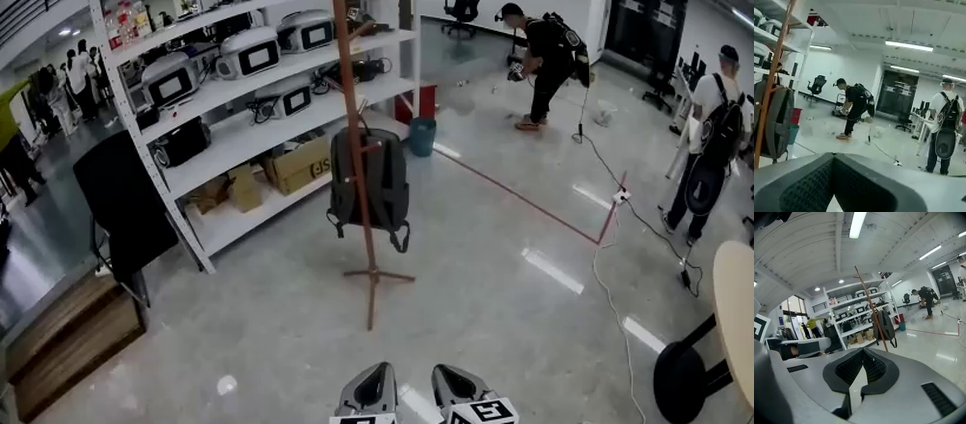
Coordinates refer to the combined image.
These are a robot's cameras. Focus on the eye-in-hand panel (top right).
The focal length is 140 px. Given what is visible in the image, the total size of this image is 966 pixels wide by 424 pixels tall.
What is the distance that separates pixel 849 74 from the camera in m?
5.239

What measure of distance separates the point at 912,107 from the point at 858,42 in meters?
3.051

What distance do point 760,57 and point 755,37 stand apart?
0.313 m

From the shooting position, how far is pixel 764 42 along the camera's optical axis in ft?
5.618

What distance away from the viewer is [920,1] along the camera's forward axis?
2.098 m

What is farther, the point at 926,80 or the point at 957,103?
the point at 926,80

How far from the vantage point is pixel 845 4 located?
2458mm

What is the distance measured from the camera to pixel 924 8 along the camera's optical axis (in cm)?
209.8

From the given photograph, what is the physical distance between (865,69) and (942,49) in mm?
2558

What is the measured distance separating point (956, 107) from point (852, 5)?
8.566ft

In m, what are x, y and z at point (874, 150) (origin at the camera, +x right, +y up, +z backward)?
(0.308, -0.892, -2.931)

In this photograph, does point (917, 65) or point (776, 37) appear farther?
point (917, 65)

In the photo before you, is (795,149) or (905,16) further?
(905,16)

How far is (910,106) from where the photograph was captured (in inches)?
215.42

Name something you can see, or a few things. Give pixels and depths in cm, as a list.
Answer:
- backpack (776,130): 72.2 cm

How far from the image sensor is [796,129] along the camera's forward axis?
6.694 feet

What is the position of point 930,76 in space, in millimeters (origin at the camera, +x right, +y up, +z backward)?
(2688, 1051, -5399)

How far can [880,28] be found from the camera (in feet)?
11.937
